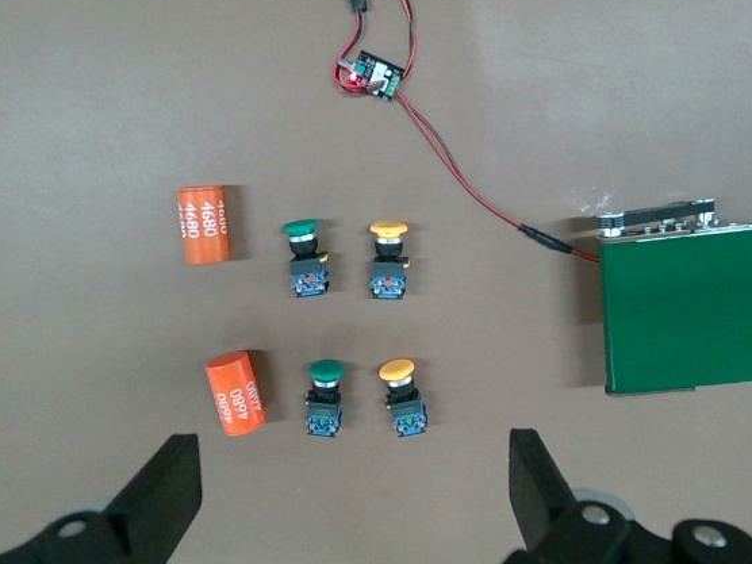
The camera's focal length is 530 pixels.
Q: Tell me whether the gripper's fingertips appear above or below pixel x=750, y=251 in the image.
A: In the image, the gripper's fingertips are below pixel x=750, y=251.
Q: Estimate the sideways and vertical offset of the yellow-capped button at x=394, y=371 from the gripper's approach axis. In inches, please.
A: You'd move 0.5 in right and 4.3 in down.
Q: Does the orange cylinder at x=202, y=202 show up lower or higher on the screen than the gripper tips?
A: The orange cylinder at x=202, y=202 is higher in the shot.
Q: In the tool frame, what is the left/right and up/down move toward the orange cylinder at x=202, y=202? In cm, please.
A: Go 18.2 cm left and 7.3 cm up.
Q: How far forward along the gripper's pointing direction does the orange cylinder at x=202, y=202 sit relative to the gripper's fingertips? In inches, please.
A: Estimated 14.7 in.
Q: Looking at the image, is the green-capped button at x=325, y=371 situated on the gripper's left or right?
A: Left for the green-capped button at x=325, y=371.
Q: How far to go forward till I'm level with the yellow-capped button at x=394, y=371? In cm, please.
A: Close to 39.2 cm.
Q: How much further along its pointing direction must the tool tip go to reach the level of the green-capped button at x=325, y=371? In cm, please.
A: 39.7 cm ahead.
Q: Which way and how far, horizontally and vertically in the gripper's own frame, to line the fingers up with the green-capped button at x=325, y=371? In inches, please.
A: Go 2.4 in left and 4.3 in down.
